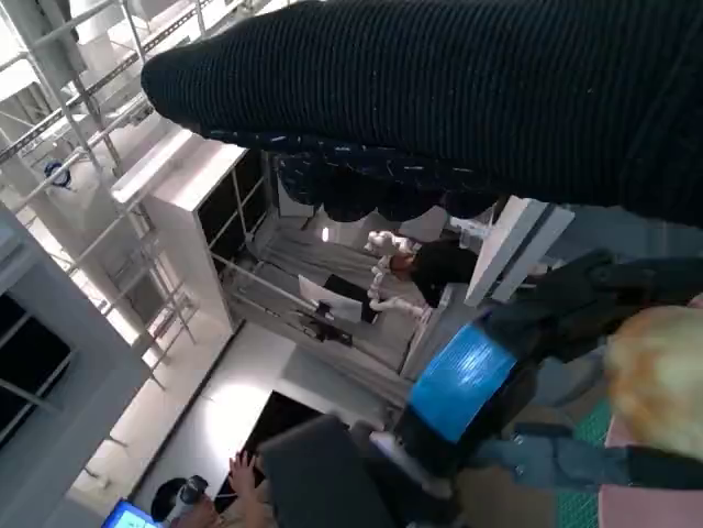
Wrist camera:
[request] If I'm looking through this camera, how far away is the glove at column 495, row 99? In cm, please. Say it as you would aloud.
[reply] Six centimetres
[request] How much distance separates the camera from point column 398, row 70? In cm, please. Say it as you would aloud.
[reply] Six centimetres
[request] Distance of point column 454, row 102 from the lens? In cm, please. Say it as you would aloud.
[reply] Six centimetres
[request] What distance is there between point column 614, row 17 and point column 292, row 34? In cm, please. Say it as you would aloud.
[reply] Four centimetres
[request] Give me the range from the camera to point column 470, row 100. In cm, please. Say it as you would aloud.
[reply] Six centimetres
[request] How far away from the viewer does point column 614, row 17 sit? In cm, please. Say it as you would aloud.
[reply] Six centimetres
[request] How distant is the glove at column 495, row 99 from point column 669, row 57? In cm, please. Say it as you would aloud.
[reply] Two centimetres
